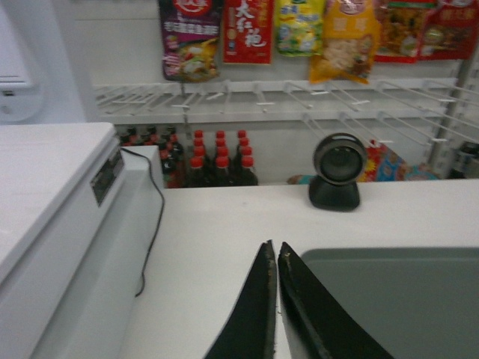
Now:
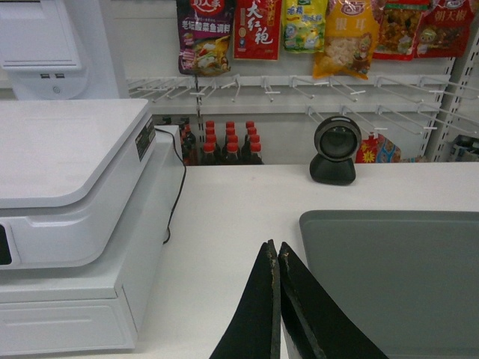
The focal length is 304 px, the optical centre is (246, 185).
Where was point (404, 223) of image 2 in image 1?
[420, 261]
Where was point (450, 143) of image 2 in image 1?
[455, 150]
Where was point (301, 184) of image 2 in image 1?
[300, 210]
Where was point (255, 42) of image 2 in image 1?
[246, 44]
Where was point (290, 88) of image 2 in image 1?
[284, 94]
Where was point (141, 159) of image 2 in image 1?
[100, 203]
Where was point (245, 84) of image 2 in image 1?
[235, 91]
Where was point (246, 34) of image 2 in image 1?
[236, 36]
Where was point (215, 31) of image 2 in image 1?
[202, 33]
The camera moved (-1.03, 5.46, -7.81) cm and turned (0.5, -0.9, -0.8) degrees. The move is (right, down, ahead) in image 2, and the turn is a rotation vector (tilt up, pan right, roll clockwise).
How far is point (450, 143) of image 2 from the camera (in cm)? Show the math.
Match in image 1: (455, 150)
Lens distortion: small
Corrected for the turn = (455, 150) rotated by (-0.5, 0.9, 0.8) degrees = (462, 155)
Parallax in x = 462 - 450 = 12 px
Pixels from centre = 462 - 246 = 216 px
Depth = (focal length · move right - pixels from centre · move ahead) / parallax = (304 · (-1.03) - 216 · (-7.81)) / 12 = (-313.12 - (-1686.96)) / 12 = 1373.84 / 12 = 114.5 cm
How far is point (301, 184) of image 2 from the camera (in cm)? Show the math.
Match in image 1: (300, 210)
Lens distortion: small
Corrected for the turn = (300, 210) rotated by (-0.5, 0.9, 0.8) degrees = (305, 214)
Parallax in y = 214 - 184 = 30 px
Pixels from centre = 214 - 185 = 29 px
Depth = (focal length · move down - pixels from centre · move ahead) / parallax = (304 · 5.46 - 29 · (-7.81)) / 30 = (1659.84 - (-226.49)) / 30 = 1886.33 / 30 = 62.9 cm
